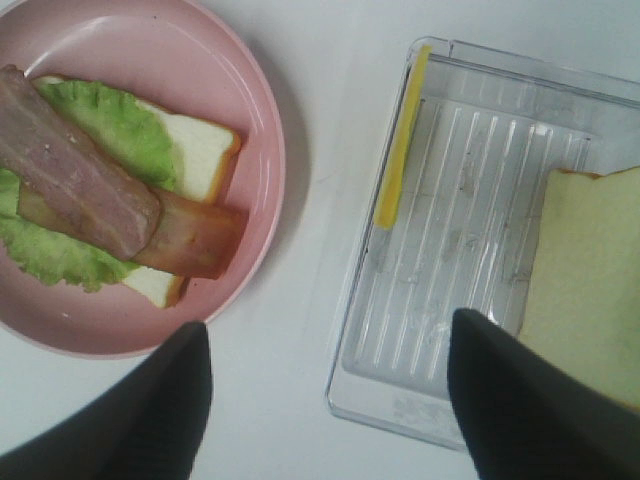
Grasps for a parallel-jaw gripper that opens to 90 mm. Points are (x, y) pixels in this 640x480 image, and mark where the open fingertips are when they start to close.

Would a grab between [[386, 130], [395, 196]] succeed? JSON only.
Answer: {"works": false, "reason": "too_narrow"}

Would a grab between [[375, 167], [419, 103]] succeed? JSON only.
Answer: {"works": false, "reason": "too_narrow"}

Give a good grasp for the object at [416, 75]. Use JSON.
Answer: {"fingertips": [[366, 137], [424, 148]]}

